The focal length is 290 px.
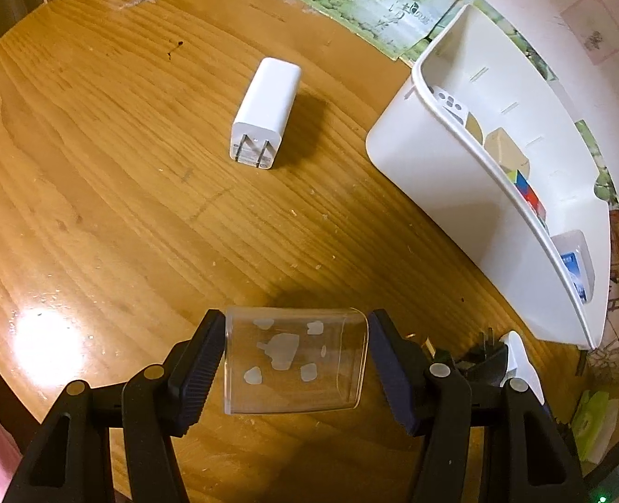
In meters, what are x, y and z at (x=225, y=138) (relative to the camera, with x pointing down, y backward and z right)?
(-0.075, -0.173, -0.055)

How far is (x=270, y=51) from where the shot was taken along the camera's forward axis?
0.645 ft

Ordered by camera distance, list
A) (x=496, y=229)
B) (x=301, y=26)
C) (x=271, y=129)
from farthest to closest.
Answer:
(x=301, y=26) > (x=496, y=229) > (x=271, y=129)

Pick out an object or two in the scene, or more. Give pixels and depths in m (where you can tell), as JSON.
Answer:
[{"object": "clear plastic block", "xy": [293, 358]}, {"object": "bin", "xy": [455, 173], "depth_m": 0.149}, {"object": "white charger", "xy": [264, 113], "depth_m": 0.134}, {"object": "wooden table", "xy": [107, 163], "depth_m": 0.147}]

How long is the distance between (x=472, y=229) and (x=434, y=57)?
22.5cm

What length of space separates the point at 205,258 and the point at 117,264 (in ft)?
0.183

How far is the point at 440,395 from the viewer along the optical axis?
0.065 metres

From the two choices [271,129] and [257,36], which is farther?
[257,36]

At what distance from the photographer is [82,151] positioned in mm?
141

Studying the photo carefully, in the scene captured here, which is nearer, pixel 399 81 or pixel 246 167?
pixel 246 167

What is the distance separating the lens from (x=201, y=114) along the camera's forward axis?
0.560ft

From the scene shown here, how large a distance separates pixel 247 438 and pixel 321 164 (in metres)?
0.188

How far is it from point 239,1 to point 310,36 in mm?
90

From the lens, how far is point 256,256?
168 mm

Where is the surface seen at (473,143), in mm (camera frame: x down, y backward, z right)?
(-54, -122, 85)

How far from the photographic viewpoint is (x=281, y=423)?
0.508 ft

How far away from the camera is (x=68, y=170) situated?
13.6cm

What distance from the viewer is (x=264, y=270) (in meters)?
0.168
